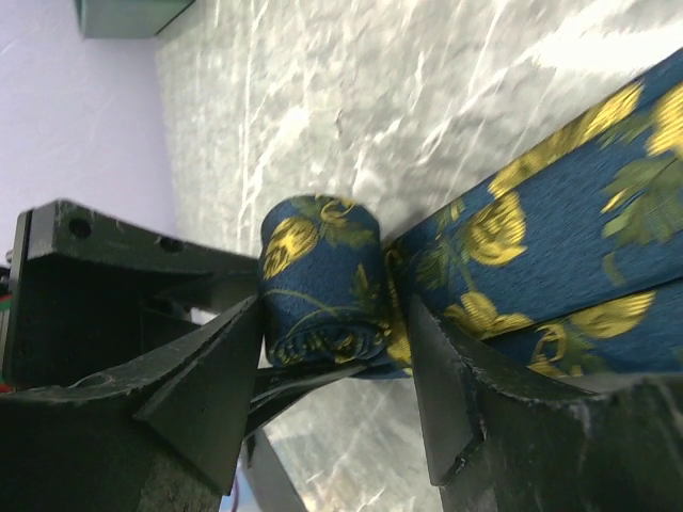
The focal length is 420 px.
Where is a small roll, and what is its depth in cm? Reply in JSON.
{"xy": [323, 292], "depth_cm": 13.3}
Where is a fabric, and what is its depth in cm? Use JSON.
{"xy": [553, 261], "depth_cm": 10.2}
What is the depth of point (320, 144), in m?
0.213
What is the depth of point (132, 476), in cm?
6.6
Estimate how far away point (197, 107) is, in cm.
41.9
